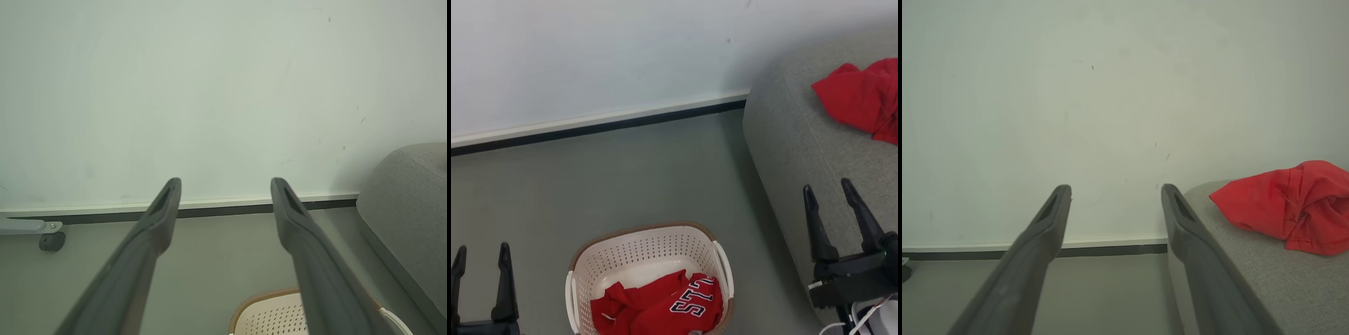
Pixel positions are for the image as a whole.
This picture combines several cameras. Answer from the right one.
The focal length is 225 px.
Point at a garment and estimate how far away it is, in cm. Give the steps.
Location: (1295, 207)
Endpoints: (1279, 238), (1313, 161)
Apparent size = √((1313 − 1279)² + (238 − 161)²) = 84 px
True size ≈ 11.3 cm
Distance from the camera = focal length × true size / apparent size = 225 × 11.3 / 84 = 30.3 cm
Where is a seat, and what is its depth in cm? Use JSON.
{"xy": [1337, 288], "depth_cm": 23.6}
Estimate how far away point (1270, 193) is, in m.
0.31
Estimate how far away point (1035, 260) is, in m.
0.07
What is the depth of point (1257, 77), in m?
0.53
